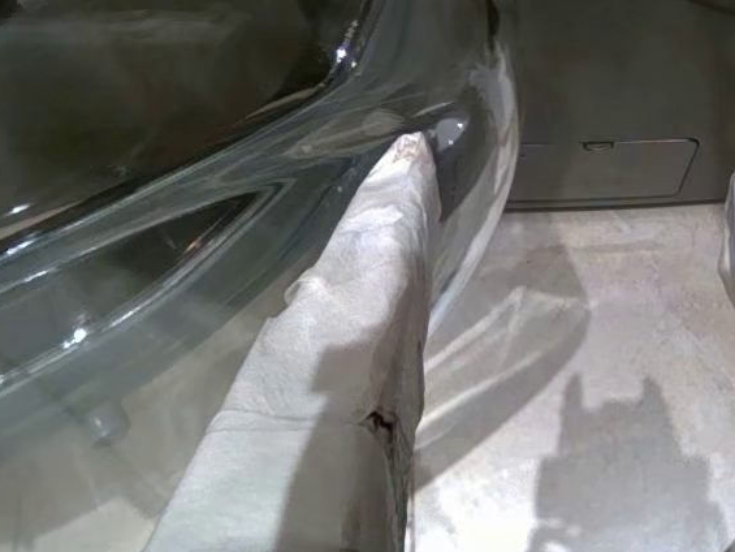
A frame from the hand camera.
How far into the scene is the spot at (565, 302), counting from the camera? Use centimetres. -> 75.5 centimetres
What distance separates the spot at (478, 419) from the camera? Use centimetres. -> 73.7 centimetres
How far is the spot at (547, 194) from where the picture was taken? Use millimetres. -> 747 millimetres
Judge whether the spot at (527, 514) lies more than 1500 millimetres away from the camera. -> No
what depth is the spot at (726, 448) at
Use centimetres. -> 69.2 centimetres
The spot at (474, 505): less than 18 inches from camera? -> No
